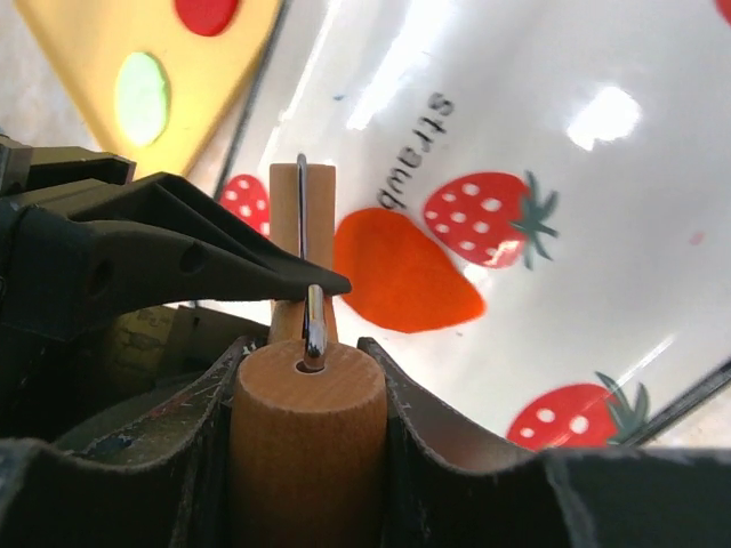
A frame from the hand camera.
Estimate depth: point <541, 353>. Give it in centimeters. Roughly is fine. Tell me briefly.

In camera coordinates, point <541, 353> has a depth of 25 centimeters.

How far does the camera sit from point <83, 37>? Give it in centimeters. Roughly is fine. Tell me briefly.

Seen from the camera, point <83, 37> lies at a depth of 38 centimeters.

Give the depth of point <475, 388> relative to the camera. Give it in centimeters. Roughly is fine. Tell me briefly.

Point <475, 388> lies at roughly 27 centimeters from the camera.

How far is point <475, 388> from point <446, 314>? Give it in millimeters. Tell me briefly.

The actual distance between point <475, 388> and point <446, 314> is close to 43 millimeters.

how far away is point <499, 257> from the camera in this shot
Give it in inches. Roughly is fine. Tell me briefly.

The depth of point <499, 257> is 10 inches.

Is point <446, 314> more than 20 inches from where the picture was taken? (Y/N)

N.

